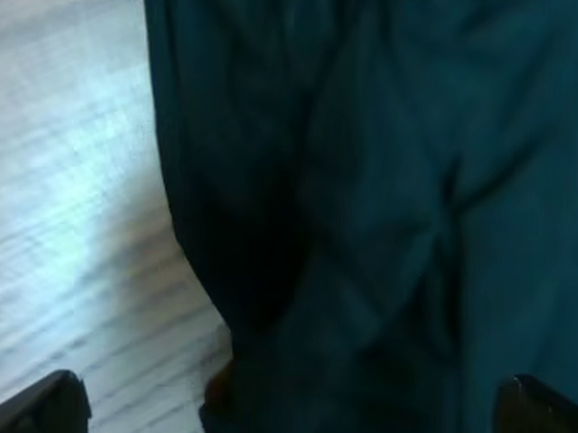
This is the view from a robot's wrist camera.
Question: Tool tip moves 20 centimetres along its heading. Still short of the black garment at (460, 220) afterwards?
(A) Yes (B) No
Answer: B

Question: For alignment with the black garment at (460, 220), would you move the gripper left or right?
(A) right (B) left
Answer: A

